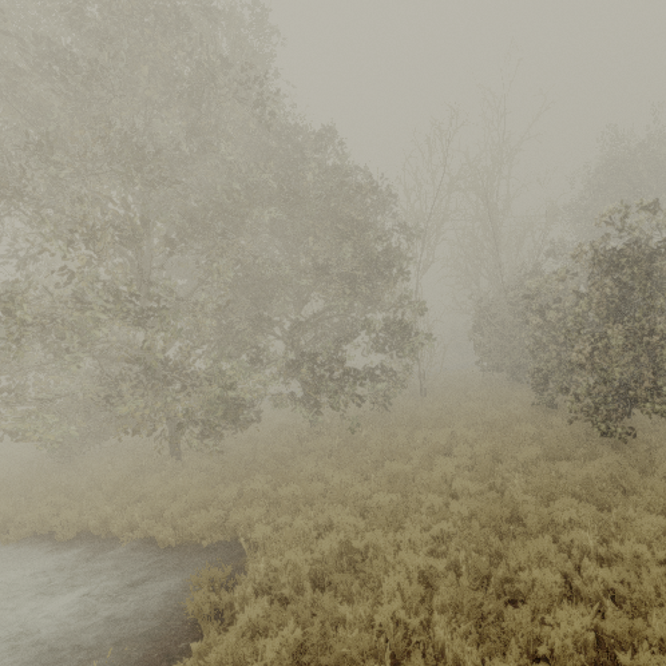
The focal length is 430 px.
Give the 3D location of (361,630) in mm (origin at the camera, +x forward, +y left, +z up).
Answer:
(5018, -361, -3610)

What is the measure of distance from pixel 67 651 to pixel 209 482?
599 cm

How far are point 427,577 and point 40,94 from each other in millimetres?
13683

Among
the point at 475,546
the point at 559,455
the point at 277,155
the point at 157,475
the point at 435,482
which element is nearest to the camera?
the point at 475,546

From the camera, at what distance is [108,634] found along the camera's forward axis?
640cm

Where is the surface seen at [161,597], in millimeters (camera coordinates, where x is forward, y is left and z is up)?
(7195, 2815, -4395)

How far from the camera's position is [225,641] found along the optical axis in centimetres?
481

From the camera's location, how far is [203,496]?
11.1 metres

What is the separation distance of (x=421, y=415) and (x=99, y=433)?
1316 centimetres

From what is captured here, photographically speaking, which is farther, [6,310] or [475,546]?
[6,310]

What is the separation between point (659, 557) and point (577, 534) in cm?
112

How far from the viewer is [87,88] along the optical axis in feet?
37.6

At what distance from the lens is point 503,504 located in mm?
7167

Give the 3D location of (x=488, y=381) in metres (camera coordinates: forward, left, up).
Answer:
(23.24, -8.81, -2.78)

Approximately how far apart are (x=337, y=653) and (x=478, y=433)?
1015 centimetres

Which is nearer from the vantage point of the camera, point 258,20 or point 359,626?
point 359,626

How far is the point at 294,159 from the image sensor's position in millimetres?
14462

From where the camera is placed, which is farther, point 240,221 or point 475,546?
point 240,221

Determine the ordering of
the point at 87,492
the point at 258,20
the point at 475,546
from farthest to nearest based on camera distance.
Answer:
the point at 258,20 > the point at 87,492 > the point at 475,546

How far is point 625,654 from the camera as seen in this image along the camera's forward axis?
12.5ft

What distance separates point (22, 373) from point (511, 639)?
44.7 ft

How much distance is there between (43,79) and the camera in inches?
450

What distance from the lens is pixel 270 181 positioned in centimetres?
1287
